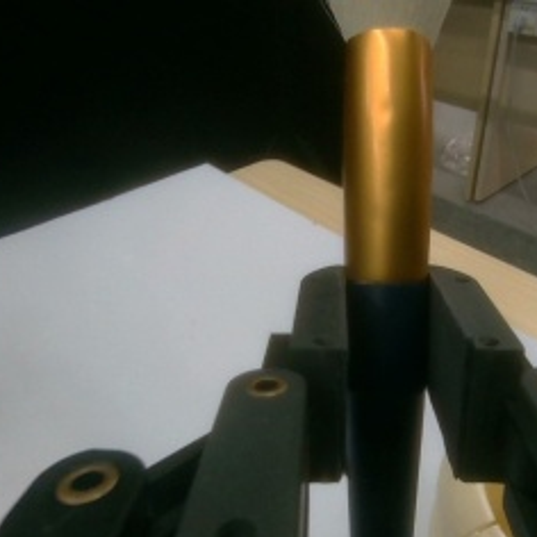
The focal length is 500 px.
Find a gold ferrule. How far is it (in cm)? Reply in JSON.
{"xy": [387, 139], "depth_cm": 8.2}
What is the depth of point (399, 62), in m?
0.081
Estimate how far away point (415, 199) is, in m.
0.082
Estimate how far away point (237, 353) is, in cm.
34.6
